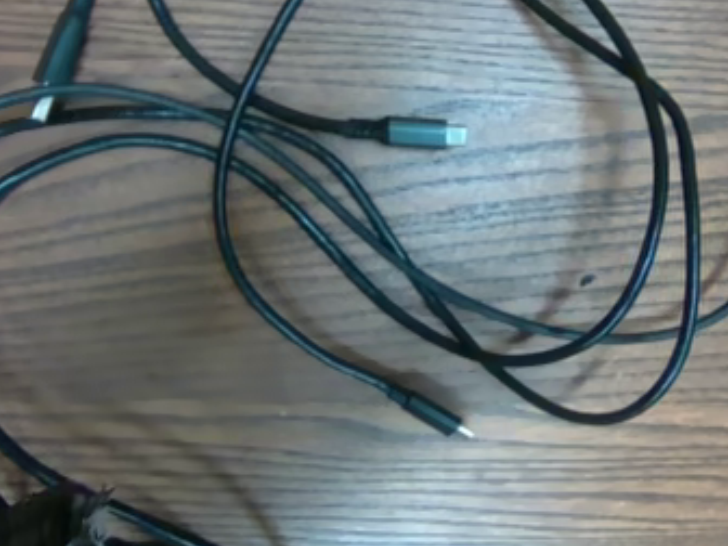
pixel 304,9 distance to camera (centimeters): 26.1
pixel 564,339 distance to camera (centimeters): 27.4
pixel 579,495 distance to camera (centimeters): 28.3
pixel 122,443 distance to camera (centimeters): 27.9
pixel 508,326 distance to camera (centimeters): 26.3
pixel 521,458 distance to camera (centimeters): 28.1
